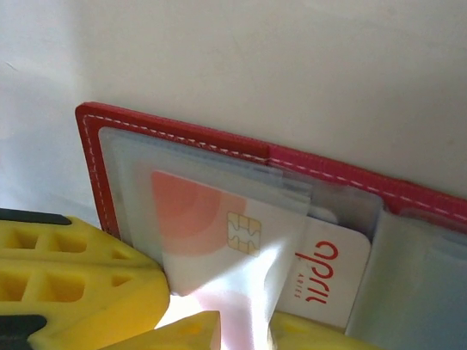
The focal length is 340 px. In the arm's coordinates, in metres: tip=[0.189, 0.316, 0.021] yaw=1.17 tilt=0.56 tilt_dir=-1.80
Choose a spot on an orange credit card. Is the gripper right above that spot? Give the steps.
Orange credit card: at (244, 348)
Where the gripper would land: (245, 323)
Error right in the image ≈ -0.001 m
Error up in the image ≈ -0.013 m
Image right, in the arm's axes = (cos(yaw), sin(yaw)) = (cos(1.17), sin(1.17)) = (0.390, 0.921)
Image up, in the arm's axes = (-sin(yaw), cos(yaw)) = (-0.921, 0.390)
Move = error right × image right + error up × image up = -0.001 × (0.390, 0.921) + (-0.013) × (-0.921, 0.390) = (0.012, -0.006) m
New position = tip + move = (0.189, 0.316) + (0.012, -0.006) = (0.201, 0.310) m
Length of the move = √(0.012² + (-0.006)²) = 0.013 m
Lined up (within 0.02 m)? 0.013 < 0.02, so yes
